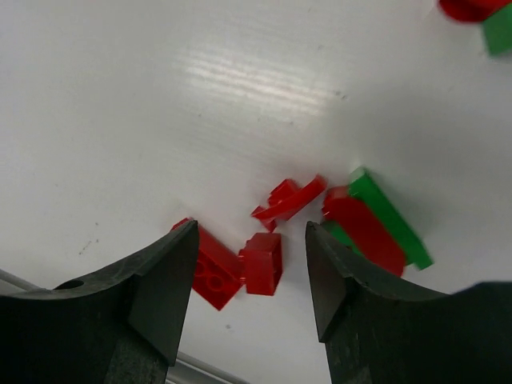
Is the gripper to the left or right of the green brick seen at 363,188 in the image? Left
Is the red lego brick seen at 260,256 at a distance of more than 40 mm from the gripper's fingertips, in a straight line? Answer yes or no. Yes
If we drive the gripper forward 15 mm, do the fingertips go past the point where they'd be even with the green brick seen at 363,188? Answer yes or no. No
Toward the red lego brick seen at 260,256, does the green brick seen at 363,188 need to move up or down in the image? Down
